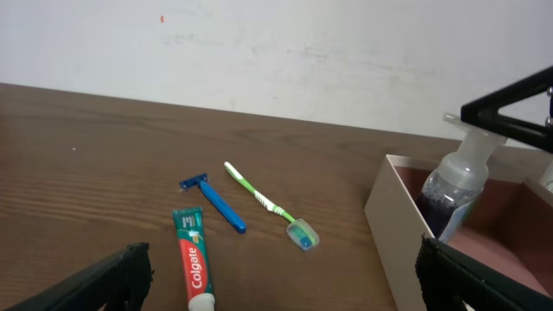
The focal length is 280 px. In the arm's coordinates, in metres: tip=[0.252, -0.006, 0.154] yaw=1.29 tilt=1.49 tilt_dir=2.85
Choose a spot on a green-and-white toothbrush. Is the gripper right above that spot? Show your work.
Green-and-white toothbrush: pixel (302, 233)
Where the gripper would land: below the image
Offset right in the image: about 0.055 m
Offset up in the image: about 0.165 m
Image right, in the arm's axes = (cos(yaw), sin(yaw)) = (cos(1.29), sin(1.29)) = (0.277, 0.961)
Image up, in the arm's axes = (-sin(yaw), cos(yaw)) = (-0.961, 0.277)
Move = offset right * image right + offset up * image up = 0.055 * (0.277, 0.961) + 0.165 * (-0.961, 0.277) = (-0.143, 0.099) m
Target = tip + move = (0.252, -0.006) + (-0.143, 0.099) = (0.109, 0.093) m
Distance to move = sqrt((-0.143)^2 + 0.099^2) = 0.174 m
Lined up (within 0.02 m)? 0.174 >= 0.02, so no
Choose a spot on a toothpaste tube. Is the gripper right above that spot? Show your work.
Toothpaste tube: pixel (187, 217)
Where the gripper would land: below the image
Offset right in the image: about -0.077 m
Offset up in the image: about 0.174 m
Image right, in the arm's axes = (cos(yaw), sin(yaw)) = (cos(1.29), sin(1.29)) = (0.277, 0.961)
Image up, in the arm's axes = (-sin(yaw), cos(yaw)) = (-0.961, 0.277)
Move = offset right * image right + offset up * image up = -0.077 * (0.277, 0.961) + 0.174 * (-0.961, 0.277) = (-0.189, -0.026) m
Target = tip + move = (0.252, -0.006) + (-0.189, -0.026) = (0.063, -0.032) m
Distance to move = sqrt((-0.189)^2 + (-0.026)^2) = 0.191 m
Lined up (within 0.02 m)? 0.191 >= 0.02, so no
